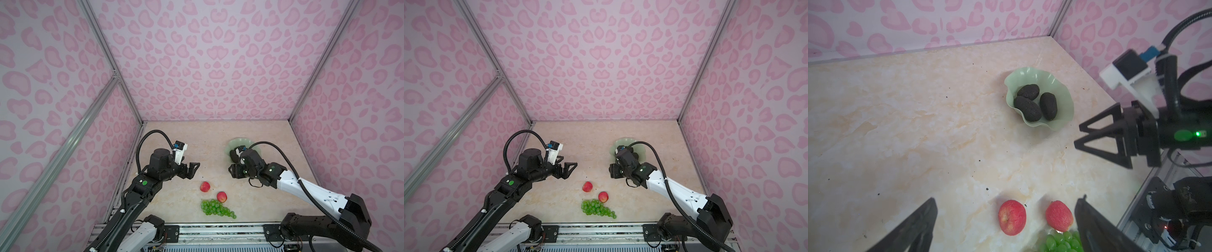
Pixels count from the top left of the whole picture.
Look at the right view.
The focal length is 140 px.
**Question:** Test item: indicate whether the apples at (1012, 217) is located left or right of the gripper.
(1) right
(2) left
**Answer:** 1

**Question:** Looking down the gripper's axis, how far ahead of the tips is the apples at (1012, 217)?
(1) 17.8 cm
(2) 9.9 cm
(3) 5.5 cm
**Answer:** 2

